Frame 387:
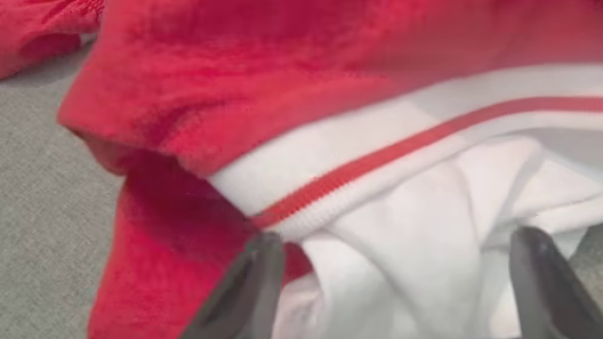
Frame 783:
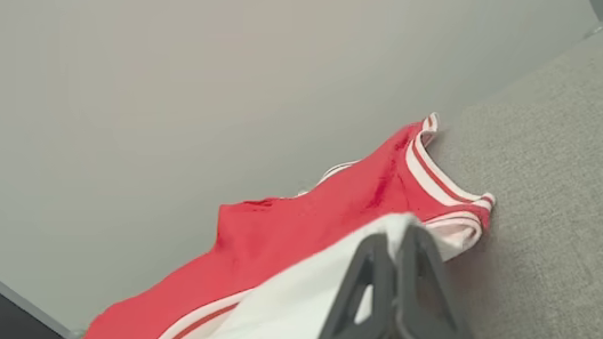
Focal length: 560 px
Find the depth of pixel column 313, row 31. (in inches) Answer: about 25.2 inches
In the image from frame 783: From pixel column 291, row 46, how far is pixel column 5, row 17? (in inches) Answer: about 12.2 inches
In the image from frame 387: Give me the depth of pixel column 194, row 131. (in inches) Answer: about 4.1 inches
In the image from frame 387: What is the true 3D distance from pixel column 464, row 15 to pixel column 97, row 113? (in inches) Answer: about 2.9 inches
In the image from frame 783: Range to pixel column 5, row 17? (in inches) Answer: about 25.9 inches
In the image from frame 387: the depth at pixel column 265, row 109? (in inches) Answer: about 4.1 inches
